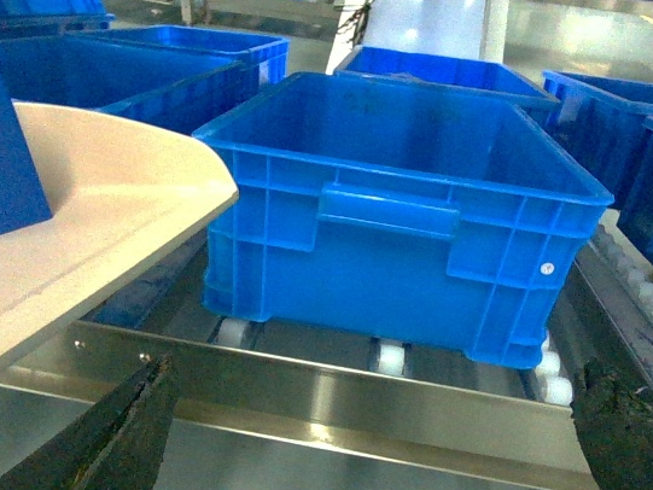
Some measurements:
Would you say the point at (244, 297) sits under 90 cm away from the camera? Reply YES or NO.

YES

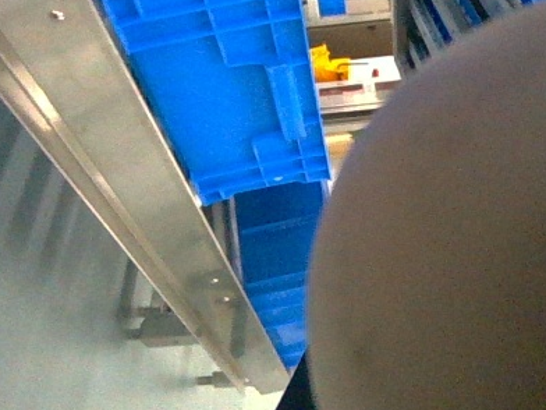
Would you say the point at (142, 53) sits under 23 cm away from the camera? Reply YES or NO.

NO

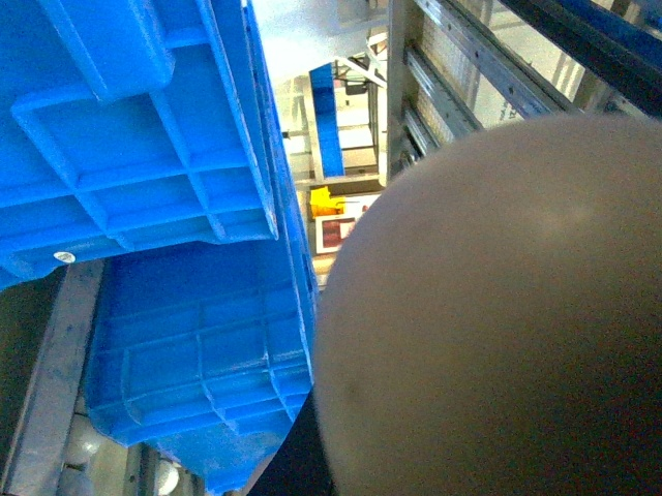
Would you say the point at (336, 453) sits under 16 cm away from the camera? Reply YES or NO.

YES

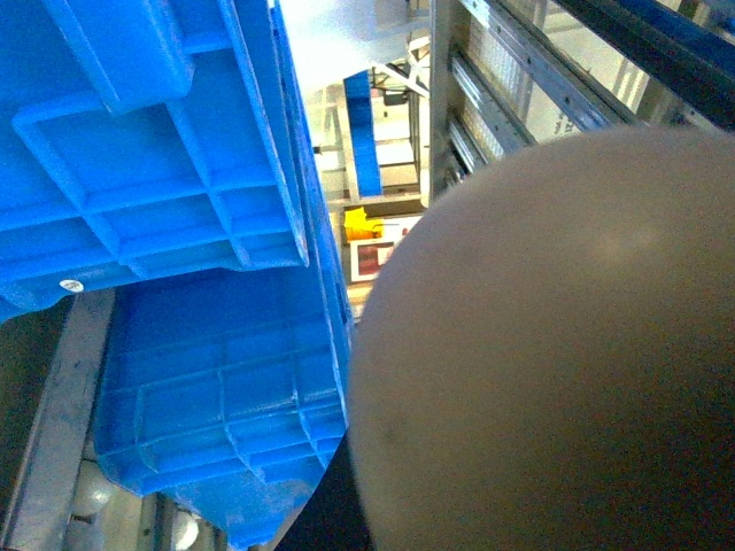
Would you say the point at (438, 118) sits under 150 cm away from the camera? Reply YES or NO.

YES

